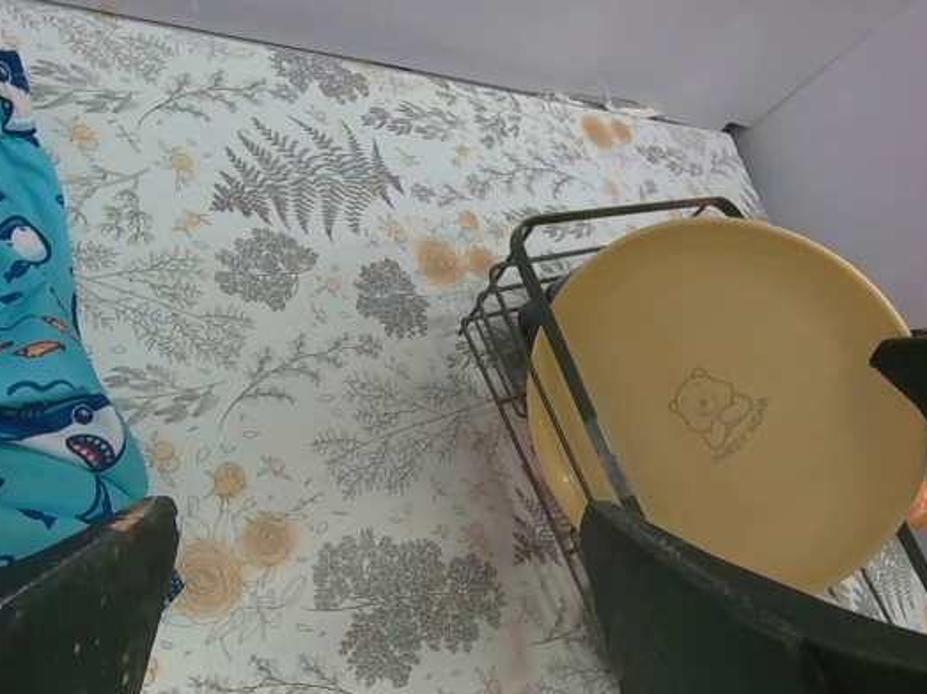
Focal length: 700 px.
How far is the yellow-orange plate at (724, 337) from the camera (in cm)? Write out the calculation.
True span ≈ 17.6 cm
Opposite edges: (676, 222), (851, 572)
Span in the image = √((851 − 676)² + (572 − 222)²) = 391 px
Depth = focal length × true span / span in the image = 700 × 17.6 / 391 = 31.5 cm
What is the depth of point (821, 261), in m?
0.298
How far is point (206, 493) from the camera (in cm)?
37.5
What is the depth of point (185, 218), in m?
0.425
